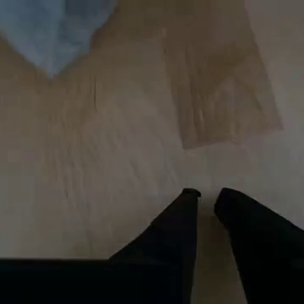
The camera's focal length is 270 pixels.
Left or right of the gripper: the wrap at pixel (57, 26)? left
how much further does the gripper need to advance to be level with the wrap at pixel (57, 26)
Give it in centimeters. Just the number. 4.2
